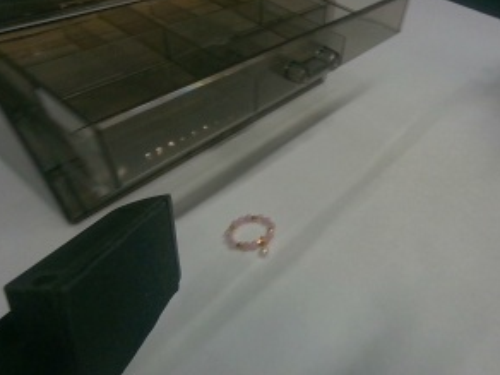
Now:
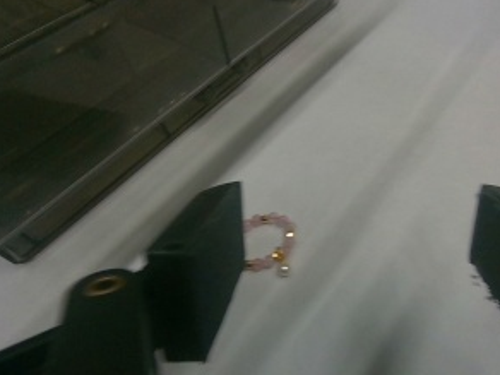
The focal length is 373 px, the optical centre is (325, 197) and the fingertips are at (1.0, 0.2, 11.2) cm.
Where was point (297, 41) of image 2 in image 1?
[290, 103]
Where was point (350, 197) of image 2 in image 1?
[315, 212]
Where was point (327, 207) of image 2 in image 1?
[298, 217]
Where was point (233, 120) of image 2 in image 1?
[237, 150]
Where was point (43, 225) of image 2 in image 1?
[94, 198]
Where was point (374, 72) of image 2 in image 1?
[344, 133]
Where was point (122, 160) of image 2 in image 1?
[155, 164]
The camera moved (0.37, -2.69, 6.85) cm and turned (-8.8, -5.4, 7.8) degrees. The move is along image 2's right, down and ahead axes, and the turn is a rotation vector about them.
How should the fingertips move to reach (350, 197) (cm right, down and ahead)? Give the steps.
In image 1: (315, 212)
Lens distortion: small
With the camera's turn undone = (315, 212) rotated by (8.8, 5.4, -7.8) degrees = (348, 153)
Parallax in y = 153 - 197 = -44 px
Pixels from centre = 153 - 197 = -44 px
Depth = (focal length × move down - pixels from centre × move ahead) / parallax = (373 × (-2.69) - (-44) × 6.85) / (-44) = (-1003.37 - (-301.4)) / (-44) = -701.97 / (-44) = 16.0 cm
Right of the camera = (x - centre x) × depth / focal length = (350 - 325) × 16.0 / 373 = 1.1 cm
Down from the camera = (y - centre y) × depth / focal length = (197 - 197) × 16.0 / 373 = 0.0 cm
Offset = (right, down, depth) - fingertips = (1.1, 0.0, 16.0) - (1.0, 0.2, 11.2) = (0.1, -0.2, 4.8) cm
Between the fingers? no
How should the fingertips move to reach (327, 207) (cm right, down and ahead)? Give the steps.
In image 1: (298, 217)
Lens distortion: small
With the camera's turn undone = (298, 217) rotated by (8.8, 5.4, -7.8) degrees = (332, 161)
Parallax in y = 161 - 207 = -46 px
Pixels from centre = 161 - 197 = -36 px
Depth = (focal length × move down - pixels from centre × move ahead) / parallax = (373 × (-2.69) - (-36) × 6.85) / (-46) = (-1003.37 - (-246.6)) / (-46) = -756.77 / (-46) = 16.5 cm
Right of the camera = (x - centre x) × depth / focal length = (327 - 325) × 16.5 / 373 = 0.1 cm
Down from the camera = (y - centre y) × depth / focal length = (207 - 197) × 16.5 / 373 = 0.4 cm
Offset = (right, down, depth) - fingertips = (0.1, 0.4, 16.5) - (1.0, 0.2, 11.2) = (-0.9, 0.2, 5.3) cm
Between the fingers? no
